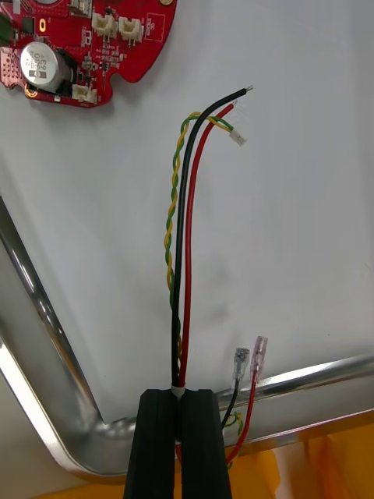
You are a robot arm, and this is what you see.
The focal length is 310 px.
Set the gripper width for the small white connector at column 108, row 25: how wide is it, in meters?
0.010 meters
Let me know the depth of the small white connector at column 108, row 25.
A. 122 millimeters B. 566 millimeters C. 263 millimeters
A
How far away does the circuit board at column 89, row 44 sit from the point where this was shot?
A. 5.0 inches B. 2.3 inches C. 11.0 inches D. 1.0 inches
A
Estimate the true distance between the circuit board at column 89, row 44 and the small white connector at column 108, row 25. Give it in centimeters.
1.1 centimeters
